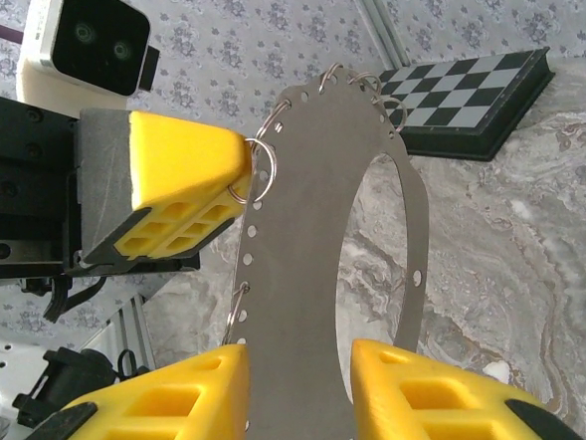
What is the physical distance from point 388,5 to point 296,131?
0.76 m

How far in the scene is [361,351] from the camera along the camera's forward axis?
8.4cm

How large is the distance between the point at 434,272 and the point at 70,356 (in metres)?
0.40

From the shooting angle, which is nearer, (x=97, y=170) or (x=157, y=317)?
(x=97, y=170)

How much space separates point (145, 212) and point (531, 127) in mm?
503

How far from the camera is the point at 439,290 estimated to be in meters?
0.39

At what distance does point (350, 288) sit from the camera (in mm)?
463

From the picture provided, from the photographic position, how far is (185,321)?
1.984 feet

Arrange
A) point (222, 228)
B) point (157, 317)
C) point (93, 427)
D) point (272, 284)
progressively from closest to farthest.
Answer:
point (93, 427)
point (272, 284)
point (222, 228)
point (157, 317)

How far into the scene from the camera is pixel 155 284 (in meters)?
0.76

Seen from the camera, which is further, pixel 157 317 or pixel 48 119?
pixel 157 317

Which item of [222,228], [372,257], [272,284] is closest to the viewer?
[272,284]

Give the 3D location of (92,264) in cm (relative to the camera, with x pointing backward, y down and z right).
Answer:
(-14.6, 1.7, -7.5)

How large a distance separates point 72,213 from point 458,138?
0.46 metres

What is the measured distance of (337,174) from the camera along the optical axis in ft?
0.52

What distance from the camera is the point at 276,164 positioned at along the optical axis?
0.14 m

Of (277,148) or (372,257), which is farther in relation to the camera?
(372,257)

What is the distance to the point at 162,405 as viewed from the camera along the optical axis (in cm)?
7.3

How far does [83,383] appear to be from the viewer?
413 millimetres

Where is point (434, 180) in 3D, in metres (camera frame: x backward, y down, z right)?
(-0.510, -0.052, 0.186)

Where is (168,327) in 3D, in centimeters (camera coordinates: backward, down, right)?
(-62.0, 17.0, -19.8)

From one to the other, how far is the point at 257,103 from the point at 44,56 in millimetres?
611

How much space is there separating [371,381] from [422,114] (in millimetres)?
546
